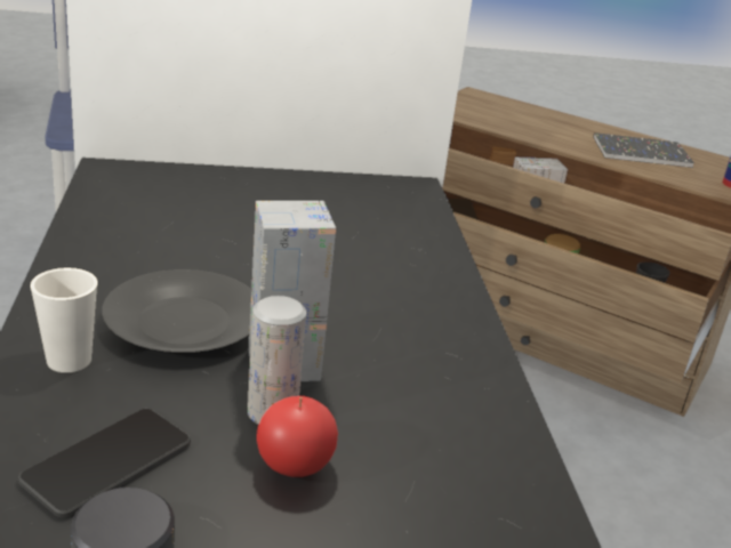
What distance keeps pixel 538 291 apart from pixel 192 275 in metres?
1.096

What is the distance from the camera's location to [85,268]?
118.0 centimetres

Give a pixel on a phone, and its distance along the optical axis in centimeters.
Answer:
(103, 461), 84.9 centimeters

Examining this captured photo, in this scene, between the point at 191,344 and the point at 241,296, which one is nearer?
the point at 191,344

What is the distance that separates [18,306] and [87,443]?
0.291 meters

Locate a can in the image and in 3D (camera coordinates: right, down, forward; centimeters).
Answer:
(275,353), at (-8.9, 7.9, 88.2)

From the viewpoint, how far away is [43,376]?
96.9cm

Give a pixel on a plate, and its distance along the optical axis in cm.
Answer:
(179, 311), 110.6 cm

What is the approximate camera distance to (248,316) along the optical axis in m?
1.091

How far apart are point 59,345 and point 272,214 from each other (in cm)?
27.0

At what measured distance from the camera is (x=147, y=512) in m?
0.761

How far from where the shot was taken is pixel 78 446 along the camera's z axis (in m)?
0.863

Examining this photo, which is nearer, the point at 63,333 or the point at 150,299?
the point at 63,333

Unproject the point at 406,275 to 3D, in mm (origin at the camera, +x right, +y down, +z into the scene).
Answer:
(57, 2, 1257)

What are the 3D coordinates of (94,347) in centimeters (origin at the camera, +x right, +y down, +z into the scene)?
(-31.2, 8.5, 102.5)

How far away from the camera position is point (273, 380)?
35.35 inches

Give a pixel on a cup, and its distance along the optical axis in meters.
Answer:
(65, 316), 0.937 meters

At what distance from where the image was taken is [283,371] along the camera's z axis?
2.935 feet

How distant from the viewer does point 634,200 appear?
2.248m

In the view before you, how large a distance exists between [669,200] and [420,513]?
1597 mm

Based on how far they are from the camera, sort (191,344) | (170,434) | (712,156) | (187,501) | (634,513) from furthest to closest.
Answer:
(712,156) > (634,513) > (191,344) > (170,434) > (187,501)
